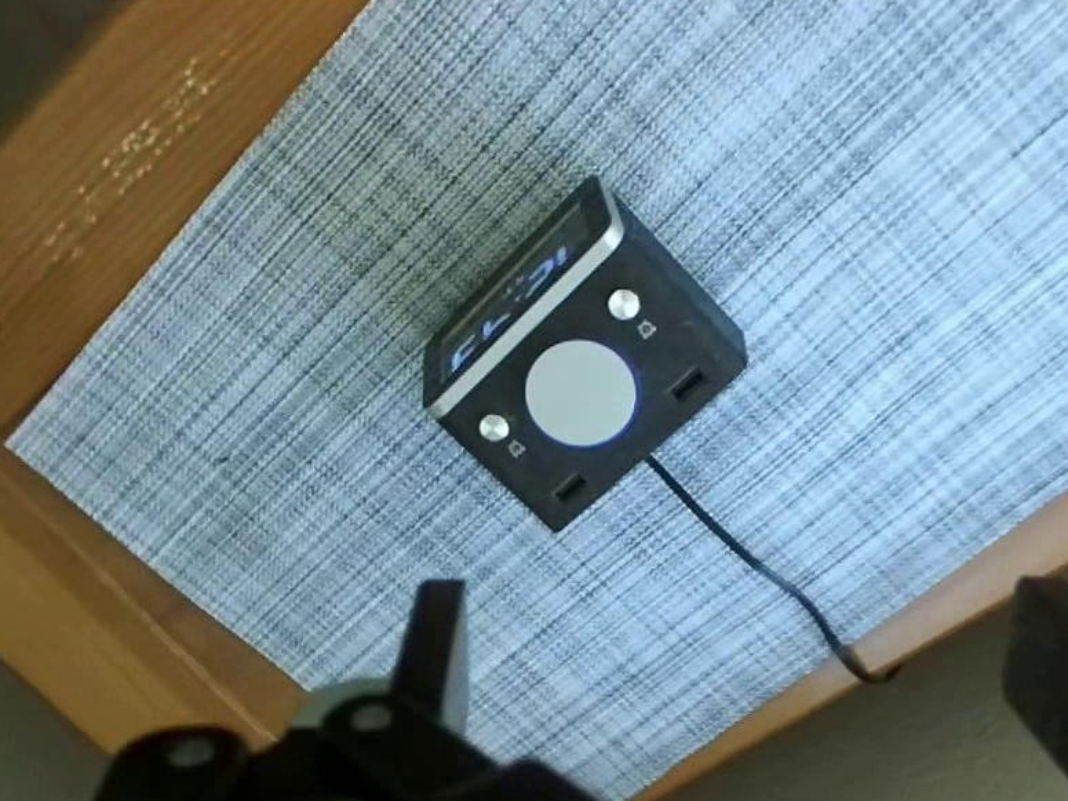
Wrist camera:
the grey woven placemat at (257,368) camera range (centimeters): 43
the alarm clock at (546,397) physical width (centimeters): 10
